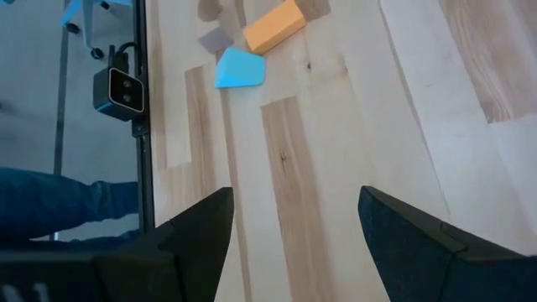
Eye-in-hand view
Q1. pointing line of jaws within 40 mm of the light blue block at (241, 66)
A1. no

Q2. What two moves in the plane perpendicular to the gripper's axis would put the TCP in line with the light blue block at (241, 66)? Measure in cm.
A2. left: 4 cm; up: 4 cm

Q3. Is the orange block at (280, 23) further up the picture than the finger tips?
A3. yes

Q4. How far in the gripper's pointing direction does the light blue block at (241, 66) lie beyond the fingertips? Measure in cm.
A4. about 19 cm

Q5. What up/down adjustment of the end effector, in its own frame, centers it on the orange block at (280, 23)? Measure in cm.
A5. up: 8 cm

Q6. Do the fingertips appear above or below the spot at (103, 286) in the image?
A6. above

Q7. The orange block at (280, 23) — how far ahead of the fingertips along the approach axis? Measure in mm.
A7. about 202 mm

